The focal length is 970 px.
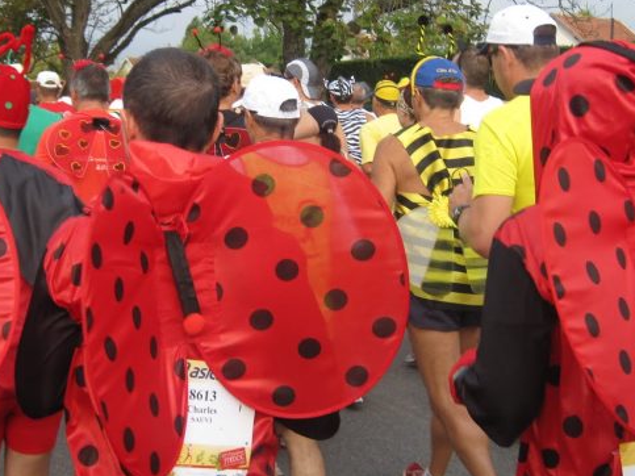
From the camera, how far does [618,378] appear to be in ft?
6.27

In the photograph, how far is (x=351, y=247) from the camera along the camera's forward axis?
6.74 feet

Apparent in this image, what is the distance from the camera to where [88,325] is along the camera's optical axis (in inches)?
72.1

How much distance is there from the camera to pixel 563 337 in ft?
6.65

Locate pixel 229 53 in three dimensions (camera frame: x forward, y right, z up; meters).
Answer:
(5.68, -0.52, 1.08)

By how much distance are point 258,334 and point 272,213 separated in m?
0.26

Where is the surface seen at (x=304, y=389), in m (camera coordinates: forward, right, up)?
(2.07, -0.03, -0.33)

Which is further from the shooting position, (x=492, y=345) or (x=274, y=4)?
(x=274, y=4)

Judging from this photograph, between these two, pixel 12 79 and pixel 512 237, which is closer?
pixel 512 237

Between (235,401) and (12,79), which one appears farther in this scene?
(12,79)

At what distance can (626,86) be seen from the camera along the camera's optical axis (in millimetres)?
2063

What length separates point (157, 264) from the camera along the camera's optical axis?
1995 millimetres

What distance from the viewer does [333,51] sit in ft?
47.0

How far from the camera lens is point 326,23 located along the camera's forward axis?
14.0 metres

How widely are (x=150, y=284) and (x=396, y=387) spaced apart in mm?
4793

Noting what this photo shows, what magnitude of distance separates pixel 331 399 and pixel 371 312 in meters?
0.21

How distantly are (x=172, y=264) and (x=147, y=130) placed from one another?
1.00 feet

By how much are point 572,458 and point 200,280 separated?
2.92ft

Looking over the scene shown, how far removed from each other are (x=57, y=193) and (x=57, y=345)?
46.8 inches

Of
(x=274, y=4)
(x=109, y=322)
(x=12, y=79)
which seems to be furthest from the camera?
(x=274, y=4)

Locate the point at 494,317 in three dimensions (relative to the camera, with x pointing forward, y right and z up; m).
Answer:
(2.07, 0.38, -0.17)

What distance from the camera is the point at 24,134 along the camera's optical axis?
5833 mm

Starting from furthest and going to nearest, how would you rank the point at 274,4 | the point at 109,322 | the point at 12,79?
the point at 274,4 → the point at 12,79 → the point at 109,322
